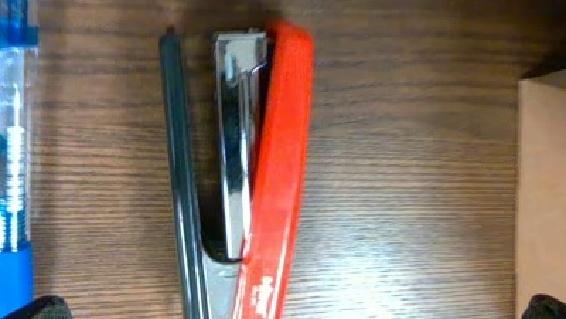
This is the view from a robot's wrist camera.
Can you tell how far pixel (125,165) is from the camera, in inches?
5.5 in or so.
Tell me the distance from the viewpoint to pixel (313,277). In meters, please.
About 0.172 m from the camera.
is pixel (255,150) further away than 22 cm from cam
No
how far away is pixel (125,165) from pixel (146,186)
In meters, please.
approx 0.009 m
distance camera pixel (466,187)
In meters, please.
I'd say 0.175 m.
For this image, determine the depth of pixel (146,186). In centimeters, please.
Maybe 14.4 cm.
